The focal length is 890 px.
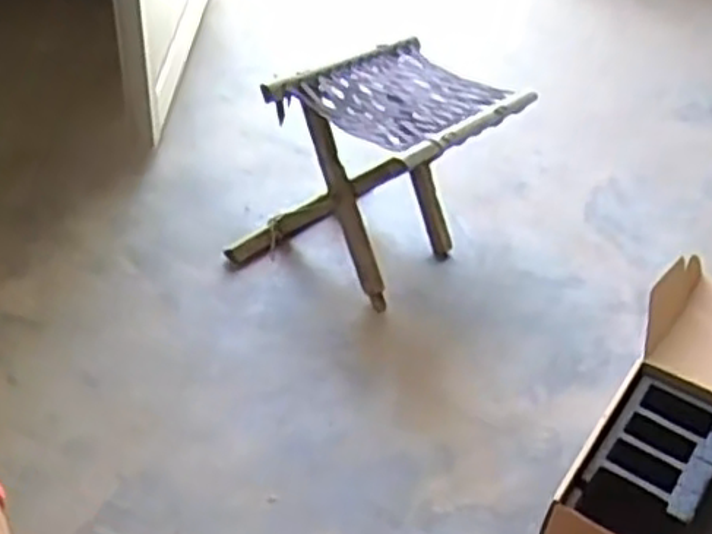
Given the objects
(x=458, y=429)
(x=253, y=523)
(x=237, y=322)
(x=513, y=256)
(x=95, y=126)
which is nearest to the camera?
(x=253, y=523)

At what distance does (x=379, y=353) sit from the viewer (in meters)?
1.174

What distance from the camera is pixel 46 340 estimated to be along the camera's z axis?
46.31 inches

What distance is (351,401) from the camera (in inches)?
42.93

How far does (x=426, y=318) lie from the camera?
4.123ft

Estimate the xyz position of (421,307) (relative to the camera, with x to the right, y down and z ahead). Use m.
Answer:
(0.094, 0.059, 1.270)

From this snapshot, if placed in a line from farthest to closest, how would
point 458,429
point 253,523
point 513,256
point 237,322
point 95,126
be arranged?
point 95,126, point 513,256, point 237,322, point 458,429, point 253,523

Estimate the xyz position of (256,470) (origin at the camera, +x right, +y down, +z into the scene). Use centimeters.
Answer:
(-11.3, 23.0, 99.8)

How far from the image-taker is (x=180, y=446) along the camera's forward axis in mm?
1036

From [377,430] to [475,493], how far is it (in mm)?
137

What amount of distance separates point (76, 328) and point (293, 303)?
0.299 metres

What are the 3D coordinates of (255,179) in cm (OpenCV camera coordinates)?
(-17.5, -15.2, 153.9)

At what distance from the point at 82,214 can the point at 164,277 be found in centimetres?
17.4

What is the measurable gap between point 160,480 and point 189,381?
0.501ft

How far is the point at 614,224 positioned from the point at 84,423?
2.983 feet

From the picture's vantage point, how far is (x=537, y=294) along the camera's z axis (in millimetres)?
1347

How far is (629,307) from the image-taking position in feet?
4.251

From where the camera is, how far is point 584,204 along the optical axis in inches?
63.09

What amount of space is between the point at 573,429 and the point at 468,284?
320 millimetres

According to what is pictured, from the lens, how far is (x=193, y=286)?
1304 mm

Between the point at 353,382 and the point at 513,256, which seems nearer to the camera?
the point at 353,382

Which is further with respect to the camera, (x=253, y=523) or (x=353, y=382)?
(x=353, y=382)

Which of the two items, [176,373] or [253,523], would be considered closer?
[253,523]
